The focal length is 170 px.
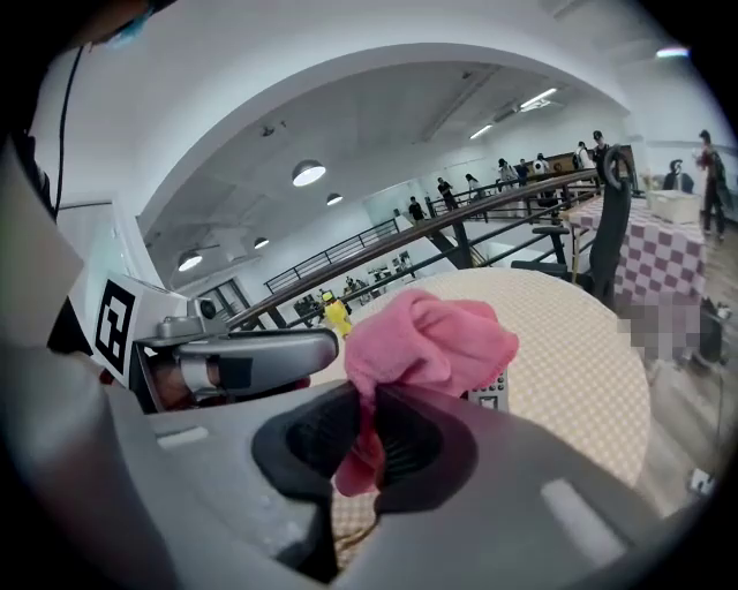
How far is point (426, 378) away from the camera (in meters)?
0.091

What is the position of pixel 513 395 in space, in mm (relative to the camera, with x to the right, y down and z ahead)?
(247, 174, 224)

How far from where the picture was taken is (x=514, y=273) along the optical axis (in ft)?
1.600

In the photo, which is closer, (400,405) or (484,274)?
(400,405)

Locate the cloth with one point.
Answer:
(427, 340)

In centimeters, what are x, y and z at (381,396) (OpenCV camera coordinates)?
(0.7, 6.0, 9.4)

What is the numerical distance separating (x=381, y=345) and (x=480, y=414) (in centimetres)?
6.0

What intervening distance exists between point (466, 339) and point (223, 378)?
14.2cm

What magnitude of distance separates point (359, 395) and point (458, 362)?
6.3cm

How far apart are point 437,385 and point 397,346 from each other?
35mm

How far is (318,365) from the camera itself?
0.340 feet

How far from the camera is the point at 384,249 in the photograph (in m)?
0.831

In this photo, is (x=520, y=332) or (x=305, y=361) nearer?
(x=305, y=361)

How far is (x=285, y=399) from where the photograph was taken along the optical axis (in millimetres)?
71

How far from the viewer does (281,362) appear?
0.091m

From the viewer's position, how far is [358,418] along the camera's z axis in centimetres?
9.7

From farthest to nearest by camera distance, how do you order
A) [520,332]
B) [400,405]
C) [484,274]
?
[484,274] → [520,332] → [400,405]

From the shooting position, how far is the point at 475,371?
0.308 feet

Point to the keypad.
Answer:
[492, 392]
